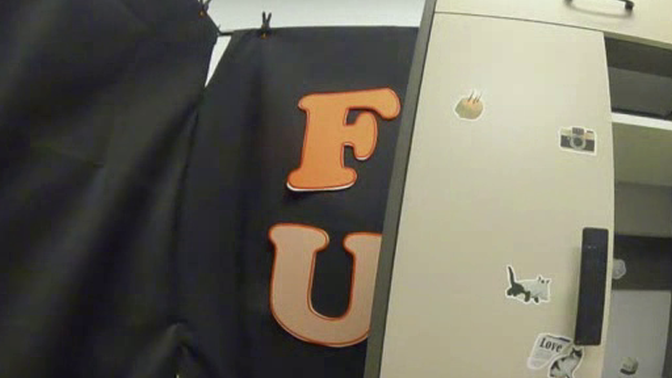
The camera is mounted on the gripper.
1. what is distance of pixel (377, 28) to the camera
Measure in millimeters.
1168 mm.
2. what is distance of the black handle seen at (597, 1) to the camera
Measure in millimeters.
504 mm.
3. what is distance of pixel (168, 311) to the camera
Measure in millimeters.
952 mm.
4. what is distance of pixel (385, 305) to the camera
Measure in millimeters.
453 mm.
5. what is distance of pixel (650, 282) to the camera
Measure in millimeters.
601 mm.
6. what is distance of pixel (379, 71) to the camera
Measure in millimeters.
1098 mm.
